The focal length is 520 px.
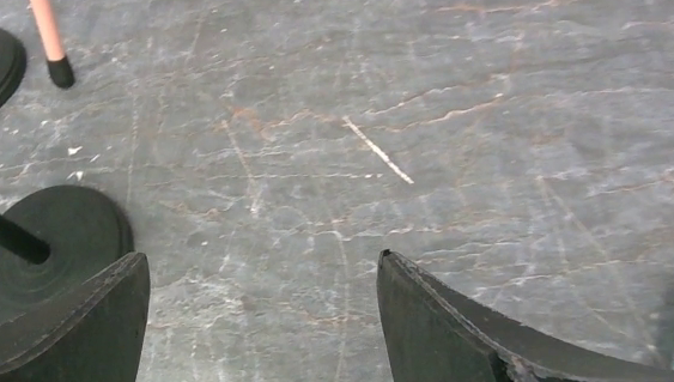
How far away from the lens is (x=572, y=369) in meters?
0.072

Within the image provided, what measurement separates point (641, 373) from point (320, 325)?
239 millimetres

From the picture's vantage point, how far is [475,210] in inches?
12.71

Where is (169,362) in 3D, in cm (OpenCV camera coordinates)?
(-10.0, 10.2, 29.4)

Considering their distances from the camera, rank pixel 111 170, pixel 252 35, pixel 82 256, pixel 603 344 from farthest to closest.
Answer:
pixel 252 35 → pixel 111 170 → pixel 82 256 → pixel 603 344

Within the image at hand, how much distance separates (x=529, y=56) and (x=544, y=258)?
0.479ft

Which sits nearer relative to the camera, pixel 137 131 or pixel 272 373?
pixel 272 373

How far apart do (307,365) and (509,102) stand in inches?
8.39

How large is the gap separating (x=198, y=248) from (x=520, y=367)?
281mm

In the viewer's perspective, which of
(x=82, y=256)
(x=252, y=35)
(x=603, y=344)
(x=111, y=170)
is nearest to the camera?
(x=603, y=344)

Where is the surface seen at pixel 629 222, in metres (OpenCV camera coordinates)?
(0.161, 0.018, 0.311)

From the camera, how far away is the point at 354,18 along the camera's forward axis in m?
0.409

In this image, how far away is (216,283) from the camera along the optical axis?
1.035 feet

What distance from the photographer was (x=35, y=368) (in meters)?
0.070

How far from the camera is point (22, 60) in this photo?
0.426 meters

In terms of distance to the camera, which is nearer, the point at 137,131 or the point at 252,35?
the point at 137,131

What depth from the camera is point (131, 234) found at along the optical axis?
1.104 ft

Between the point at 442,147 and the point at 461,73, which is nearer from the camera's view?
the point at 442,147

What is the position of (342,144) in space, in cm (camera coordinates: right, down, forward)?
(0.3, -3.1, 35.5)

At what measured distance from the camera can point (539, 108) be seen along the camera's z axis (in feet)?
1.157

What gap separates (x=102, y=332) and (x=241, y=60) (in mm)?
331

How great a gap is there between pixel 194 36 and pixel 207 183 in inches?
5.70

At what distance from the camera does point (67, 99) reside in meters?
0.405
